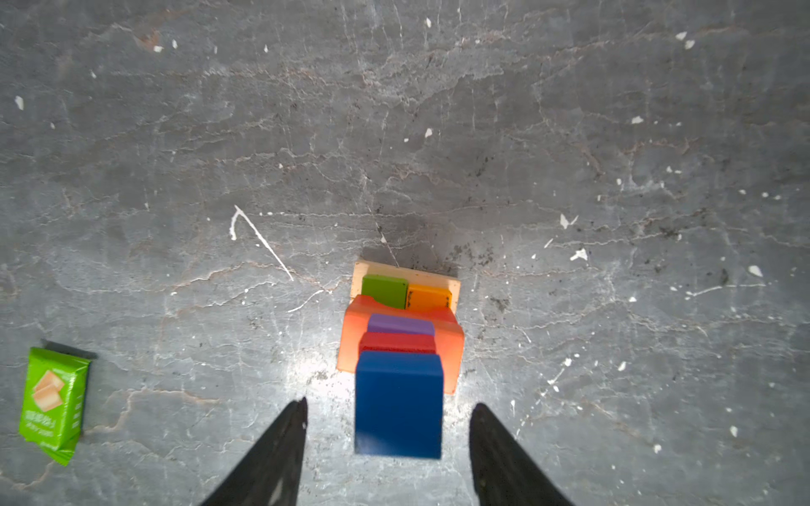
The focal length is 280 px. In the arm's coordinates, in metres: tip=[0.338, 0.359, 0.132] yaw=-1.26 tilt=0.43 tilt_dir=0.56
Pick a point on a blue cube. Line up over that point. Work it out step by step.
Blue cube: at (398, 429)
Spot straight below the gripper: (384, 416)
Offset right in the image ≈ 0.005 m
Offset up in the image ≈ -0.004 m
Image right, in the arm's axes = (cos(yaw), sin(yaw)) = (cos(-1.26), sin(-1.26)) = (0.306, -0.952)
Image up, in the arm's axes = (-sin(yaw), cos(yaw)) = (0.952, 0.306)
Move = offset right × image right + offset up × image up = 0.005 × (0.306, -0.952) + (-0.004) × (0.952, 0.306) = (-0.002, -0.006) m
Goal = tip + move = (0.338, 0.359) + (-0.002, -0.006) = (0.336, 0.353) m
Length of the move = √((-0.002)² + (-0.006)²) = 0.006 m
Already lined up (within 0.02 m)? 0.006 < 0.02, so yes
